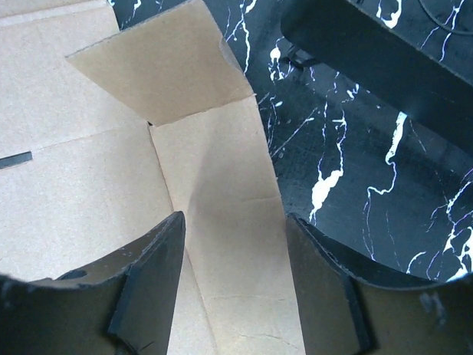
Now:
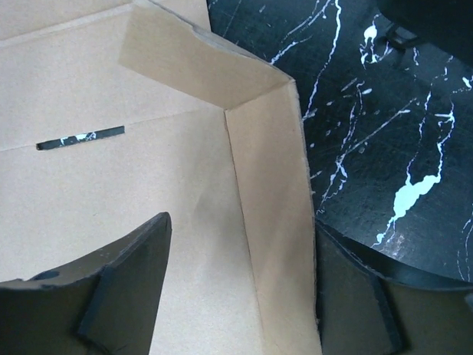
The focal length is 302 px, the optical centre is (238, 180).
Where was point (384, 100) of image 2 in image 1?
[293, 110]
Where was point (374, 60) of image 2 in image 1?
[281, 77]
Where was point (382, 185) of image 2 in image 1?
[301, 183]
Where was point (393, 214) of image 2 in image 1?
[313, 207]
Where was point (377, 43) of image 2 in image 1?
[281, 62]
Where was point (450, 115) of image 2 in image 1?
[342, 120]
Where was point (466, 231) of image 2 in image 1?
[366, 211]
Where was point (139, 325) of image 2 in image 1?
on the gripper
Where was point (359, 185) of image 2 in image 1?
[283, 186]
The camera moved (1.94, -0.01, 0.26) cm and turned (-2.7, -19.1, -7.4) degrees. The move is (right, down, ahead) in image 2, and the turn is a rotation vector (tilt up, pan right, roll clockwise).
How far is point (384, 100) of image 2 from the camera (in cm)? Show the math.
In image 1: (293, 110)
Lens distortion: small
Corrected for the turn = (293, 110) rotated by (2.7, 19.1, 7.4) degrees = (421, 100)
Shift in x = 421 − 384 = 37 px
Pixels from centre = 421 − 238 = 183 px
Depth = (focal length × move right − pixels from centre × move ahead) / shift = (302 × 1.94 − 183 × 0.26) / 37 = (585.88 − 47.58) / 37 = 538.3 / 37 = 14.5 cm
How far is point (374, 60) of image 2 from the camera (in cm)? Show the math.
In image 1: (281, 77)
Lens distortion: small
Corrected for the turn = (281, 77) rotated by (2.7, 19.1, 7.4) degrees = (412, 61)
Shift in x = 412 − 374 = 38 px
Pixels from centre = 412 − 238 = 174 px
Depth = (focal length × move right − pixels from centre × move ahead) / shift = (302 × 1.94 − 174 × 0.26) / 38 = (585.88 − 45.24) / 38 = 540.64 / 38 = 14.2 cm
